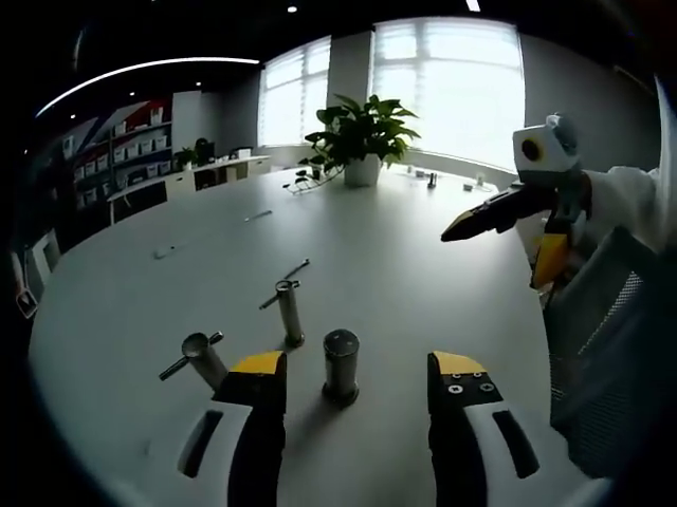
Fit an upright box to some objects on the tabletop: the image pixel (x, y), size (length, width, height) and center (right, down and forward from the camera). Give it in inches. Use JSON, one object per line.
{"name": "metal cylinder", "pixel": [341, 346], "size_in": [0.8, 0.8, 2.6], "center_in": [0.0, 3.1, 5.0]}
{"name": "metal cylinder", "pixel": [294, 337], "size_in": [0.6, 0.4, 2.5], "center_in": [-1.5, 2.1, 6.9]}

